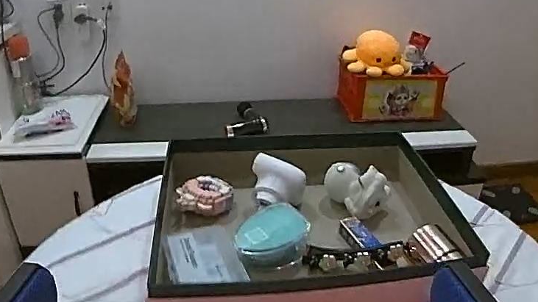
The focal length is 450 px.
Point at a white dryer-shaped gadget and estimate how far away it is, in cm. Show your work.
Pixel: (278, 175)
Edge pixels: (255, 175), (305, 185)
Size in pixels = √((305 - 255)² + (185 - 175)²) = 51 px
Physical size ≈ 5.4 cm
Depth = focal length · physical size / size in pixels = 450 · 5.4 / 51 = 47.6 cm
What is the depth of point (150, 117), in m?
1.452
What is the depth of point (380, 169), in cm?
54.2
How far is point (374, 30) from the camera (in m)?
1.504
